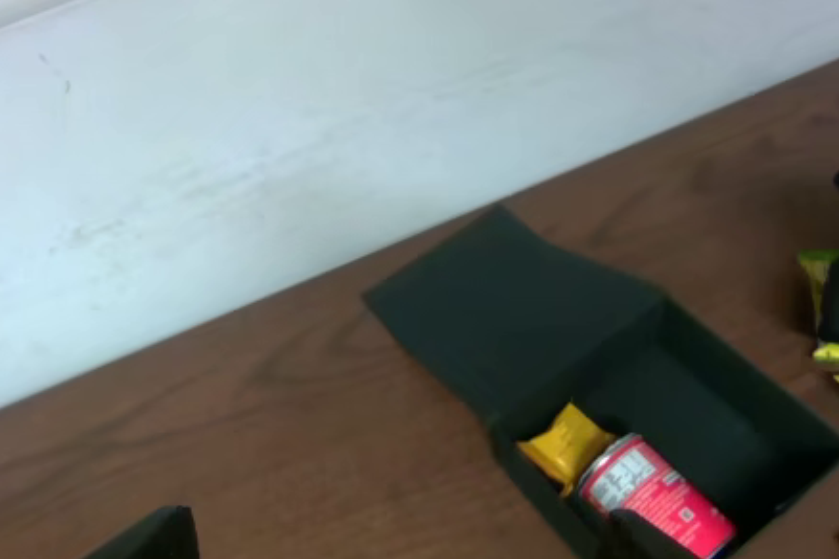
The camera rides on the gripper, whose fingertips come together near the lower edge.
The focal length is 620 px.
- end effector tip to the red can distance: 43 centimetres
